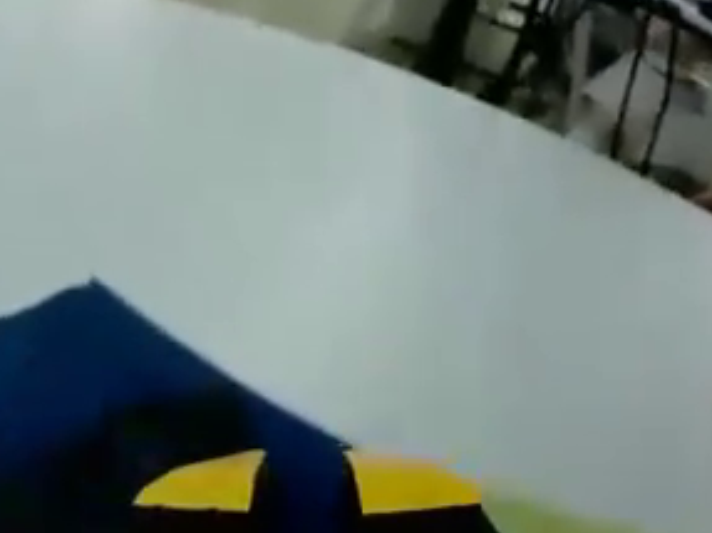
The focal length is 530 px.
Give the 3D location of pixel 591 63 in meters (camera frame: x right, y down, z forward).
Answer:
(0.765, -0.629, 1.472)

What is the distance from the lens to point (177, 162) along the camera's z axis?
281 mm

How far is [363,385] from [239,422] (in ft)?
0.173

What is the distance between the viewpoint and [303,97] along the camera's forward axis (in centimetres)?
36.3

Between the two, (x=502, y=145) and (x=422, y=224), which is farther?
(x=502, y=145)

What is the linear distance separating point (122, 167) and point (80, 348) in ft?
0.416

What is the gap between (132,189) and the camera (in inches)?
10.15

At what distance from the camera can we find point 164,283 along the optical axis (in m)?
0.218

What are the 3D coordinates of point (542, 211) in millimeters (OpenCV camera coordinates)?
(118, -33, 317)

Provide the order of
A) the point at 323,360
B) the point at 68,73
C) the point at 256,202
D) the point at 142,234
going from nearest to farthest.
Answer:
the point at 323,360, the point at 142,234, the point at 256,202, the point at 68,73

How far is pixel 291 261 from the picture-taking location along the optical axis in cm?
24.4

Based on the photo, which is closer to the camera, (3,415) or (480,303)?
(3,415)

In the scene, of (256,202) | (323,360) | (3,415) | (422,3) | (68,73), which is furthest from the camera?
(422,3)

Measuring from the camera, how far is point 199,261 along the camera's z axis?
0.762 feet

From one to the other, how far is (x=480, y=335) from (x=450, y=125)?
7.76 inches

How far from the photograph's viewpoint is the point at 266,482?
0.106 m

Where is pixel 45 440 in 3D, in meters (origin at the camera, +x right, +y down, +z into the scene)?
(-0.103, 0.061, 0.149)

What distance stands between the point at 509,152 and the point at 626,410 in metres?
0.211

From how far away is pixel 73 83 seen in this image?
0.328 metres

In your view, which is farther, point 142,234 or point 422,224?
point 422,224

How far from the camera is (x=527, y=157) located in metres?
0.365

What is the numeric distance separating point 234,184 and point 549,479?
0.694 ft

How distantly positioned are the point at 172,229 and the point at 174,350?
0.076 metres
